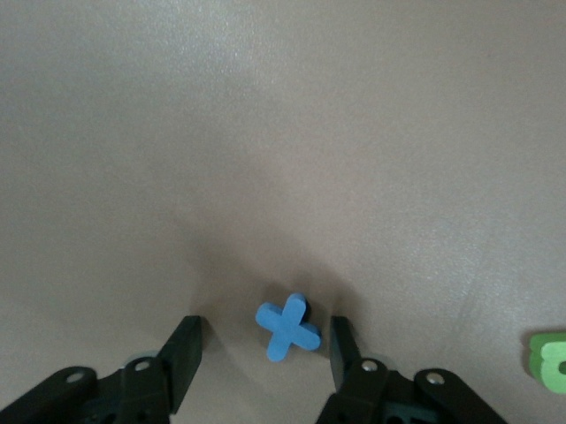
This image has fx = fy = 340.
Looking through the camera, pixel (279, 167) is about 14.6 cm away.
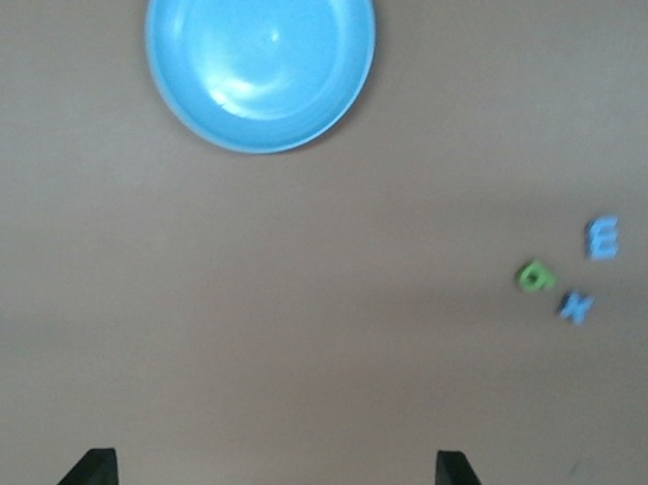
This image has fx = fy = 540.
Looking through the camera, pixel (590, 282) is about 53.7 cm away.
